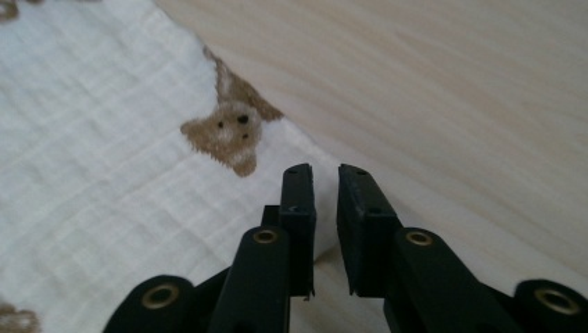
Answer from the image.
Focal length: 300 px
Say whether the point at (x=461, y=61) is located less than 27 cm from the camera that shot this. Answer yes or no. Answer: Yes
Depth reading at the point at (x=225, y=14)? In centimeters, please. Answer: Approx. 17.0 cm
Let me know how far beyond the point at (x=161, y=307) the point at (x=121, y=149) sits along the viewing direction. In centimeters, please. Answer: Approx. 8.6 cm
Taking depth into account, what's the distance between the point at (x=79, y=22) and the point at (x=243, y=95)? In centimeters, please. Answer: Approx. 10.5 cm
